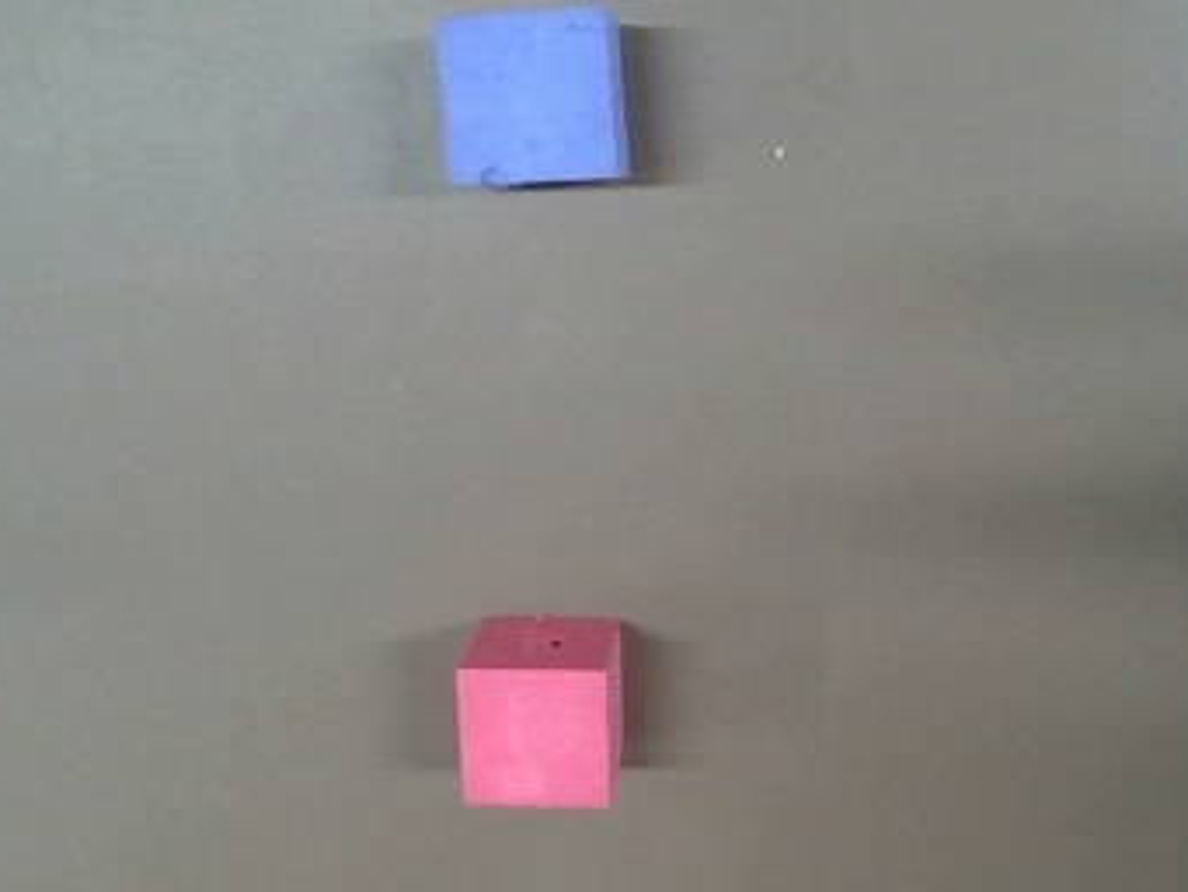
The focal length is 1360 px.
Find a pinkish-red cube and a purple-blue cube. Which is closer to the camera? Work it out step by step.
Pinkish-red cube: pixel (541, 681), depth ≈ 53.3 cm
Purple-blue cube: pixel (531, 74), depth ≈ 47.4 cm
Depths: 47.4 < 53.3
Closer to the camera: purple-blue cube
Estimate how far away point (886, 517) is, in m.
0.570
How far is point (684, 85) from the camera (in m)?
0.531
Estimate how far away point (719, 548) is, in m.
0.576
